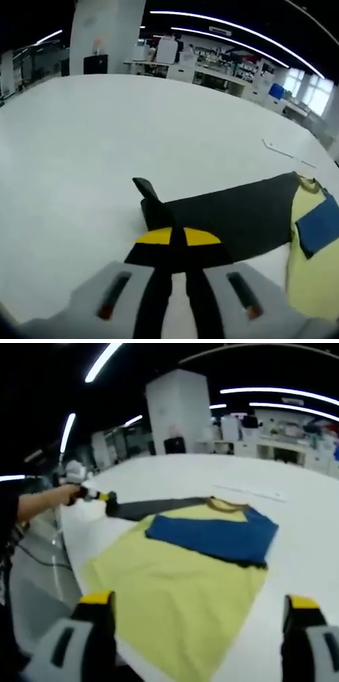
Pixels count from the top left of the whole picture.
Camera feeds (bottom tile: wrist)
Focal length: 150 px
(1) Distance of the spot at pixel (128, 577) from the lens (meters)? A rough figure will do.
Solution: About 0.28 meters.
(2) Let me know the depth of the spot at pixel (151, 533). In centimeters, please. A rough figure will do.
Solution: About 38 centimeters.
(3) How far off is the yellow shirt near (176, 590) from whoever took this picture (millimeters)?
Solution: About 232 millimeters.
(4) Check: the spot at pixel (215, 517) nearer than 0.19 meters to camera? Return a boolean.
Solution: False
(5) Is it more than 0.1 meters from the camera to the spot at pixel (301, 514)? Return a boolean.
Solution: True
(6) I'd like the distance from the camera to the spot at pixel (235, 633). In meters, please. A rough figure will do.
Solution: About 0.14 meters.
